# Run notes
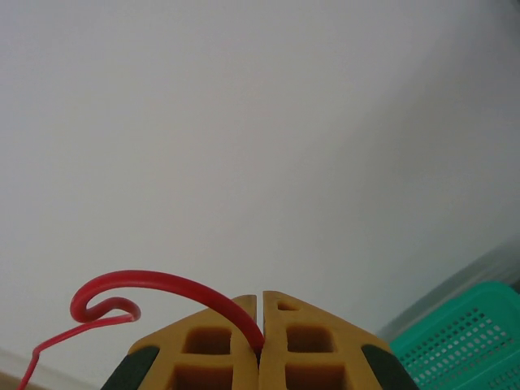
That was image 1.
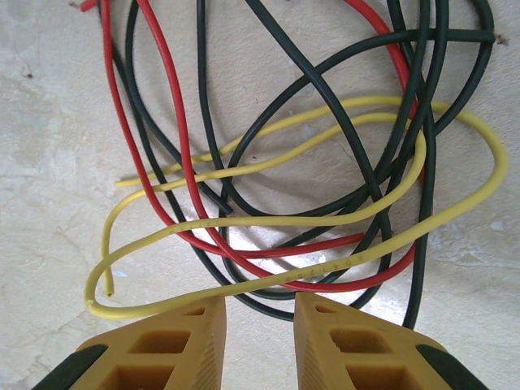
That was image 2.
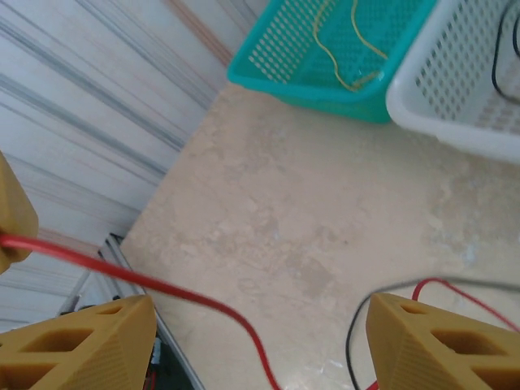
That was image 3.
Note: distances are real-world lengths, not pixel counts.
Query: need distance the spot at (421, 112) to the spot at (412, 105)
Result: 1.7 centimeters
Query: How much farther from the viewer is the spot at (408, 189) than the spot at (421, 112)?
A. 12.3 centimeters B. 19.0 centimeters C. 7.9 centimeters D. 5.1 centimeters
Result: D
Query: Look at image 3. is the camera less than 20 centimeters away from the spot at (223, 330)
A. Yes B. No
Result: B
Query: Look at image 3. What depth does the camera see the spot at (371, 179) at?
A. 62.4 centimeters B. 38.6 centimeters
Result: B
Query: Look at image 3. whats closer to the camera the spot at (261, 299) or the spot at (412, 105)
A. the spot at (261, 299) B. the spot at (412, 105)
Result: B
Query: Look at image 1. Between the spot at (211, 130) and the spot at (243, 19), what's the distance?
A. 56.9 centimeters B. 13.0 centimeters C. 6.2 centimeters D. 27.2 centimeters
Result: B
